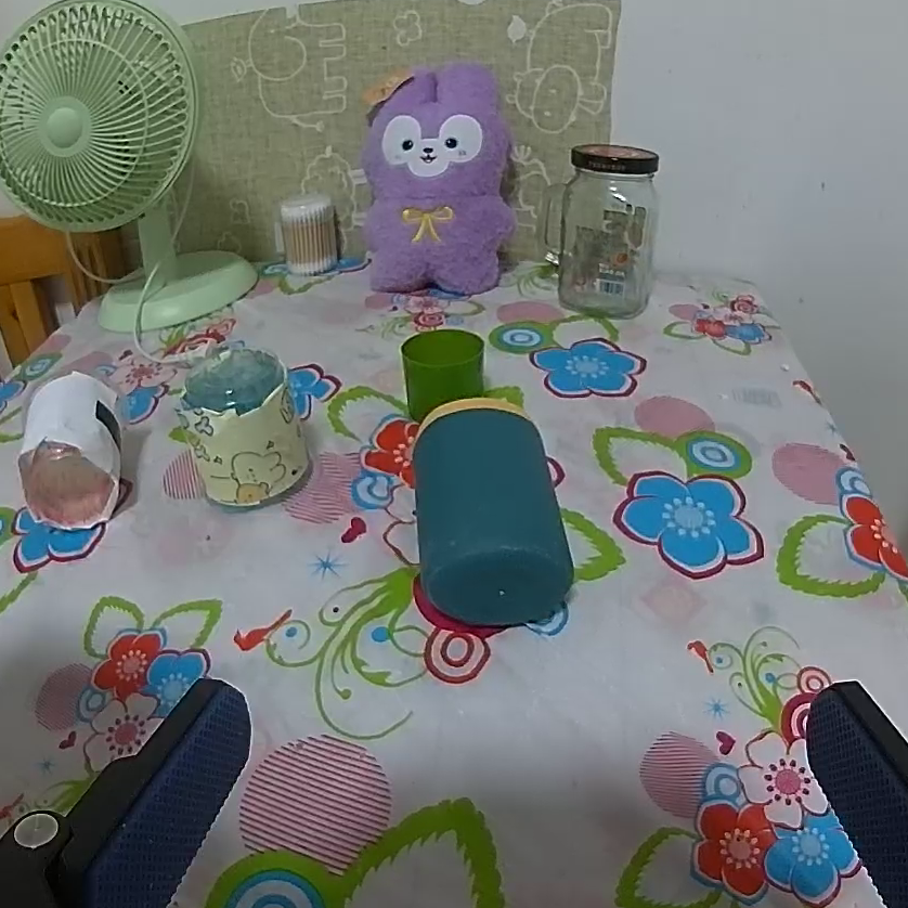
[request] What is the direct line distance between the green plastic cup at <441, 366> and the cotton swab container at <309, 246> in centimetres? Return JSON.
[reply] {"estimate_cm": 33.9}
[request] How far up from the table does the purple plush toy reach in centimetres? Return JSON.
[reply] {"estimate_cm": 18.8}
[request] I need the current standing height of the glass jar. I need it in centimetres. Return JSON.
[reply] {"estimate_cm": 13.3}
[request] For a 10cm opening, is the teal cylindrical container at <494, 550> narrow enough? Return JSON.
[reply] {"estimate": true}
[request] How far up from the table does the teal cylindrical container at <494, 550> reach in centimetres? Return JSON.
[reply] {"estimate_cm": 5.6}
